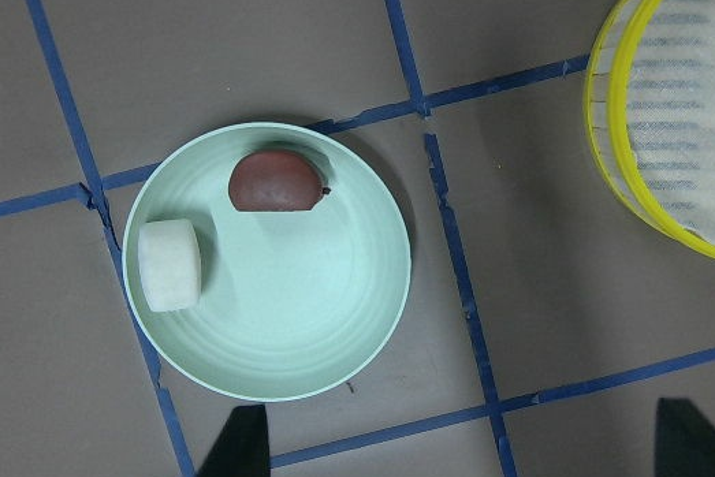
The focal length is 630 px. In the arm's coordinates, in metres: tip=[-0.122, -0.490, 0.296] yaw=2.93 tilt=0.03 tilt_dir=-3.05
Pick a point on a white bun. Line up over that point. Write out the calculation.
White bun: pixel (171, 264)
Where the gripper would land: (417, 227)
Offset right in the image ≈ -0.169 m
Offset up in the image ≈ -0.015 m
Image right, in the arm's axes = (cos(yaw), sin(yaw)) = (cos(2.93), sin(2.93)) = (-0.978, 0.210)
Image up, in the arm's axes = (-sin(yaw), cos(yaw)) = (-0.210, -0.978)
Move = offset right × image right + offset up × image up = -0.169 × (-0.978, 0.210) + (-0.015) × (-0.210, -0.978) = (0.168, -0.021) m
Goal = tip + move = (-0.122, -0.490) + (0.168, -0.021) = (0.046, -0.511) m
Length of the move = √(0.168² + (-0.021)²) = 0.169 m
Lined up to begin with (within 0.02 m)? 0.169 ≥ 0.02, so no
